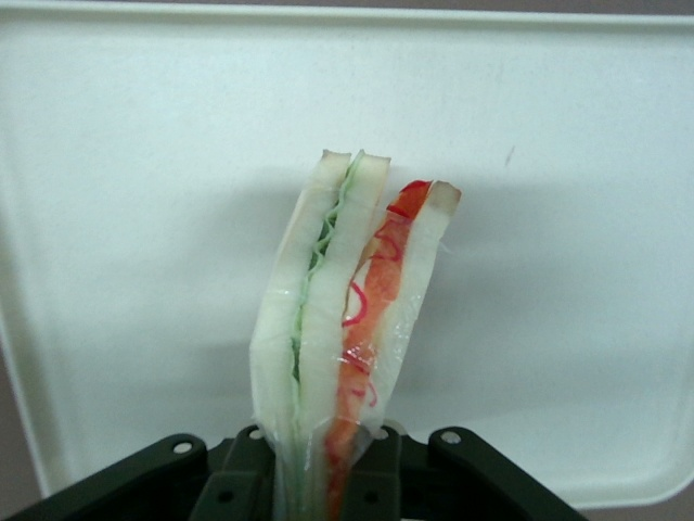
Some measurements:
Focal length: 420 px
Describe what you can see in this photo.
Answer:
A black gripper at the bottom of the view is around the lower end of a sandwich in clear plastic wrap. The sandwich has white bread, with a green layer on one side and an orange-red filling with thin pinkish-red strips on the other. Behind it is a plain white tray with a raised rim.
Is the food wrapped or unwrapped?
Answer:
Wrapped in clear plastic
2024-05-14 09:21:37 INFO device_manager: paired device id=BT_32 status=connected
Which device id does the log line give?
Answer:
The device id in the log line is BT_32.
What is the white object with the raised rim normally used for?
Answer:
Holding or carrying things
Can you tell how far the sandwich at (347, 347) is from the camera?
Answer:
12.8 cm.
